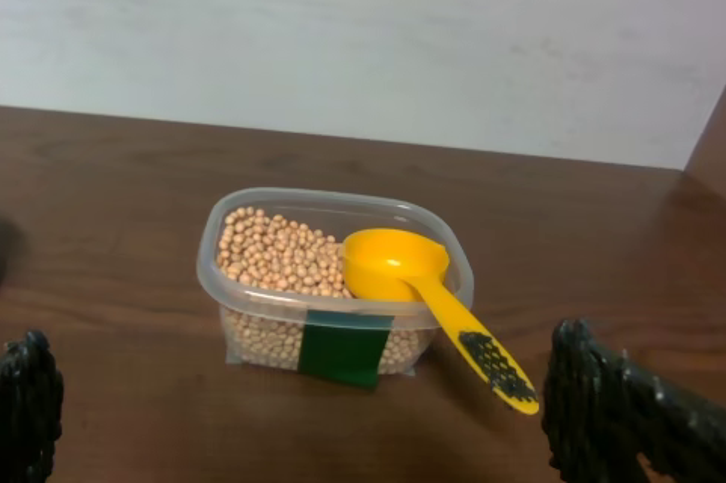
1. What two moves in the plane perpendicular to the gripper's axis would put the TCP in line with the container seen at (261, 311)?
left by 0.7 inches, down by 3.3 inches
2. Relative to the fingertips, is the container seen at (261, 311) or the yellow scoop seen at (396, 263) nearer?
container
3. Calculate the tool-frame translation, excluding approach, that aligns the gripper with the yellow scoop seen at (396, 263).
right by 2.4 inches, down by 3.3 inches
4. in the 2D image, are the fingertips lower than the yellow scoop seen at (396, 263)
yes
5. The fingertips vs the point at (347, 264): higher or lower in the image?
lower
